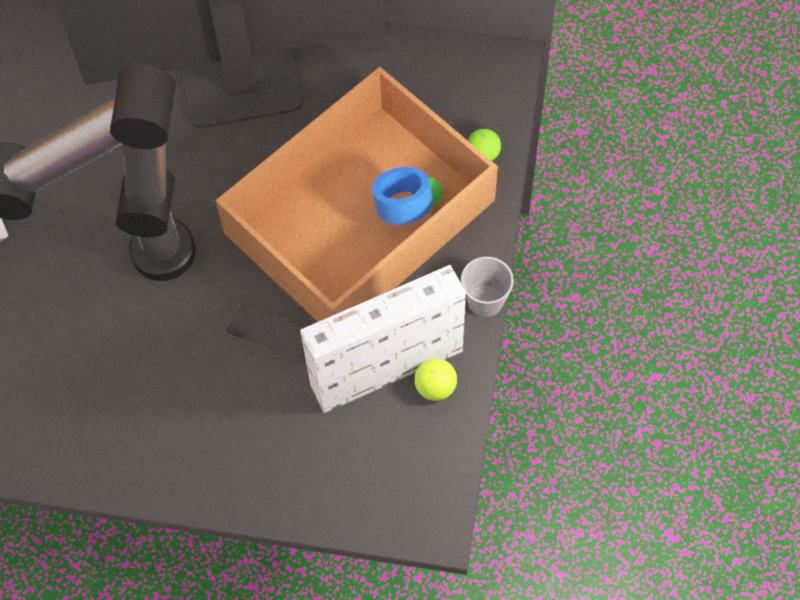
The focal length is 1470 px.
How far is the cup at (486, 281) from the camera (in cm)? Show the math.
Actual span ≈ 10.0 cm
Edges: (479, 258), (497, 312)
Span in pixels = √((497 − 479)² + (312 − 258)²) = 57 px
Distance = focal length × actual span ÷ span in pixels = 1470 × 10.0 ÷ 57 = 257.9 cm
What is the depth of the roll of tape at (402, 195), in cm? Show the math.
Actual span ≈ 10.0 cm
Edges: (374, 201), (430, 190)
Span in pixels = √((430 − 374)² + (201 − 190)²) = 57 px
Distance = focal length × actual span ÷ span in pixels = 1470 × 10.0 ÷ 57 = 257.9 cm
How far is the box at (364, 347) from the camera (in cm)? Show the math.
Actual span ≈ 27.7 cm
Edges: (309, 372), (464, 303)
Span in pixels = √((464 − 309)² + (372 − 303)²) = 170 px
Distance = focal length × actual span ÷ span in pixels = 1470 × 27.7 ÷ 170 = 239.5 cm
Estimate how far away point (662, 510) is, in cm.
314.9
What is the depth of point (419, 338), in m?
2.434
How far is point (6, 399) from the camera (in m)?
2.544
